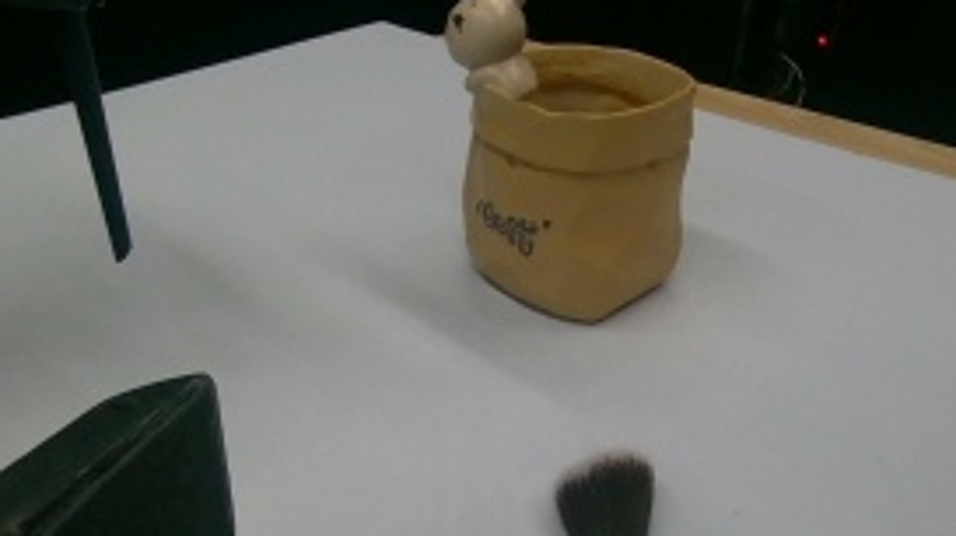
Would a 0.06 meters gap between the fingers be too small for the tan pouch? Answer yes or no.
yes
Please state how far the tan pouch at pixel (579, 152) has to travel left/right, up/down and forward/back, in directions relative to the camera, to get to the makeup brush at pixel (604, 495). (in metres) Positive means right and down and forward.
(0.004, 0.101, -0.044)
